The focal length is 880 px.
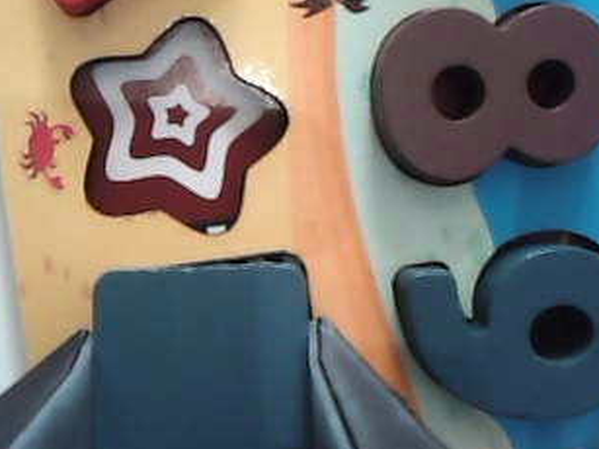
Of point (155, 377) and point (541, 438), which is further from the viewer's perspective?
point (541, 438)

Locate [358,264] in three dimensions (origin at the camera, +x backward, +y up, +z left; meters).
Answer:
(-0.147, -0.007, -0.010)

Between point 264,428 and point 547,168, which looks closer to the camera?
point 264,428

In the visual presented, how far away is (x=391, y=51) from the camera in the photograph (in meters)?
0.138

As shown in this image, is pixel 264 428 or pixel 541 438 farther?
pixel 541 438

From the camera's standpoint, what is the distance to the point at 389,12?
0.143m

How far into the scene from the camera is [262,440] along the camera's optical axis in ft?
0.420

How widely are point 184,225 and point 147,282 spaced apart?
0.016 metres

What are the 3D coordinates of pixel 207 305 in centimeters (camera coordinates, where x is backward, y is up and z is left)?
(-13.0, -1.2, 1.3)

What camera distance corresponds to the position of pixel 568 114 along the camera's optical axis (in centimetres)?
14.1

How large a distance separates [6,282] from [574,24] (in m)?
0.100

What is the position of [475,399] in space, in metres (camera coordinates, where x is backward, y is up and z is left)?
(-0.144, -0.028, -0.028)

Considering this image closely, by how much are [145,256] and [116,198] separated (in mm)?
11

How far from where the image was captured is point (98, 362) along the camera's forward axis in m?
0.128

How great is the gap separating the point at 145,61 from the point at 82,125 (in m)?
0.015

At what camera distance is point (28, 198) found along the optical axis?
0.459 feet

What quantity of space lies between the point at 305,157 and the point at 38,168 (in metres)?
0.043

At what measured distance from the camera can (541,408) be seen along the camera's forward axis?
0.145 meters

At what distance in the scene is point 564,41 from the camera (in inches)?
5.52

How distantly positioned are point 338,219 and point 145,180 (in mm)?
32

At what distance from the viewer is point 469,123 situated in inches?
5.48
